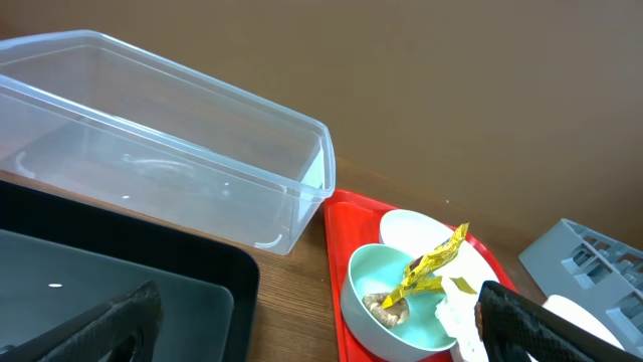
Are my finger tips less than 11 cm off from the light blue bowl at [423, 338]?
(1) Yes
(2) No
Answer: (2) No
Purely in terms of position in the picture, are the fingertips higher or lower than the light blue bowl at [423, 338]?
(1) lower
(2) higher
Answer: (2) higher
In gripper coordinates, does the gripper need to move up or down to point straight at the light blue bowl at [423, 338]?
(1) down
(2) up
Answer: (1) down
